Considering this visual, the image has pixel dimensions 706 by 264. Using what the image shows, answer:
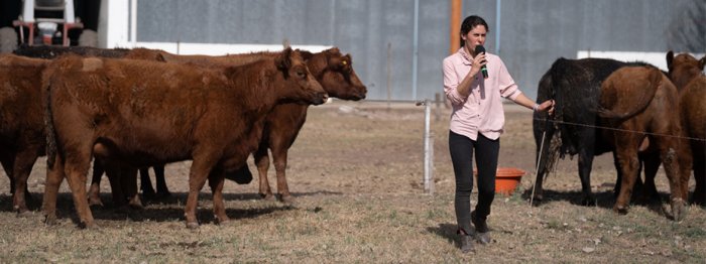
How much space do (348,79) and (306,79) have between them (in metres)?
2.67

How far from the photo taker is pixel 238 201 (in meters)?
13.7

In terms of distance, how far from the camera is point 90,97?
420 inches

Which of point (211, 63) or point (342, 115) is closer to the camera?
point (211, 63)

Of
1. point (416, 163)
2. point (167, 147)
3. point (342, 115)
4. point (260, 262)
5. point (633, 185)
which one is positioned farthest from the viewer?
point (342, 115)

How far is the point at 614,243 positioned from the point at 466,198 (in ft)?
5.98

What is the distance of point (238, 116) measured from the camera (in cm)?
1134

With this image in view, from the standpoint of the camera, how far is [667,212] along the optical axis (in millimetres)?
12555

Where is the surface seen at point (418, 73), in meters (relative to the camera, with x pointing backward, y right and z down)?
(-34.25, 1.91, -1.73)

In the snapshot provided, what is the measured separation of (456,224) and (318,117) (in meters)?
15.7

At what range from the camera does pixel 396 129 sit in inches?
1000

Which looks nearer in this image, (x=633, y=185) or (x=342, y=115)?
(x=633, y=185)

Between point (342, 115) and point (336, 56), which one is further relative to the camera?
point (342, 115)

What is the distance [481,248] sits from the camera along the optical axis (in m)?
10.0

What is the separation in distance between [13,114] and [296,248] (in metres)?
3.82

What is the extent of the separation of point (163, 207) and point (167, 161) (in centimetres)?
194

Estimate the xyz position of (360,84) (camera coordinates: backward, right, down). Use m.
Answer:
(-14.73, 0.10, -0.60)

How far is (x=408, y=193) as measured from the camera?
1456 centimetres

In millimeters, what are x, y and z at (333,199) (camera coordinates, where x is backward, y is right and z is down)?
(-13719, -231, 787)

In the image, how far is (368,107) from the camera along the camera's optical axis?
30.4 m

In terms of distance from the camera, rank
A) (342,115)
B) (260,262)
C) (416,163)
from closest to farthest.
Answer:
(260,262), (416,163), (342,115)

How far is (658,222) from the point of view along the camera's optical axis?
1190 centimetres

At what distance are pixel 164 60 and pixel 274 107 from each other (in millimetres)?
1394
